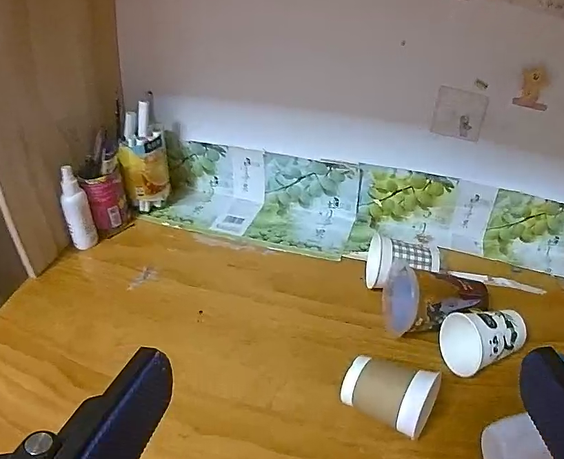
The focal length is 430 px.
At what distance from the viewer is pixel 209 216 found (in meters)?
0.675

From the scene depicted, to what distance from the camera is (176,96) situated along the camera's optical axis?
25.42 inches

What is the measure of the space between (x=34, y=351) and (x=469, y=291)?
20.96 inches

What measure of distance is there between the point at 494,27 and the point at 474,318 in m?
0.355

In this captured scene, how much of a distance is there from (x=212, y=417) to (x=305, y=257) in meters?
0.270

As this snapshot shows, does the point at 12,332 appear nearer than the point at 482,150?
Yes

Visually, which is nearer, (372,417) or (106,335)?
(372,417)

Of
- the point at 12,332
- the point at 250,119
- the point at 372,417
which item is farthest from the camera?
the point at 250,119

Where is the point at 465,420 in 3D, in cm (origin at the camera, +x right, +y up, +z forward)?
(18.2, -19.8, 37.2)

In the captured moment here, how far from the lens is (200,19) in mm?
559

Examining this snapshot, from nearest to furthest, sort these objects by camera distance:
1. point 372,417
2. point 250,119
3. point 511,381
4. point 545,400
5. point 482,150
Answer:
point 545,400
point 372,417
point 511,381
point 482,150
point 250,119

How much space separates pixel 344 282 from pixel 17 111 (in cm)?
49.4

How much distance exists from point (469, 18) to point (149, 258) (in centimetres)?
53.9

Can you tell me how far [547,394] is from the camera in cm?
7.7

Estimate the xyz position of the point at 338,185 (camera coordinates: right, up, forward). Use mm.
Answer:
(85, 67, 639)

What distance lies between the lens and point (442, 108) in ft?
1.706

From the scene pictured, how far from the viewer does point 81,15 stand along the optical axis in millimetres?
520

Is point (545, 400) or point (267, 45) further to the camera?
point (267, 45)

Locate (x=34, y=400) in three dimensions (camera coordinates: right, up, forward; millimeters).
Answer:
(-287, -189, 392)

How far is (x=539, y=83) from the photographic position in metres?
0.451

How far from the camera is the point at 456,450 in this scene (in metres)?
0.345

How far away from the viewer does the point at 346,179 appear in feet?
2.066

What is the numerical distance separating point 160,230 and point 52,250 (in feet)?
0.588
